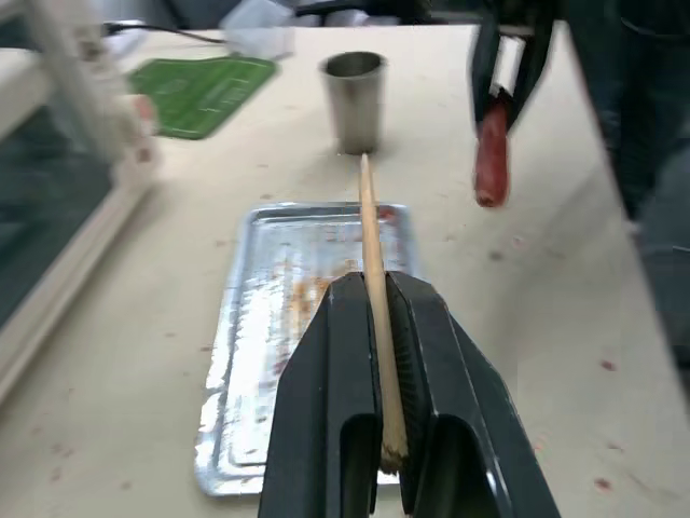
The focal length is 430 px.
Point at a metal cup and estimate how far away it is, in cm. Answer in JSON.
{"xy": [357, 98], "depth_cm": 39.1}
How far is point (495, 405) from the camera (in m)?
0.06
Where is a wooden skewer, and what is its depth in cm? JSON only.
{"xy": [372, 260], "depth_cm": 9.9}
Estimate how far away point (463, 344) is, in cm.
7.1
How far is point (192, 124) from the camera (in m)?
0.52
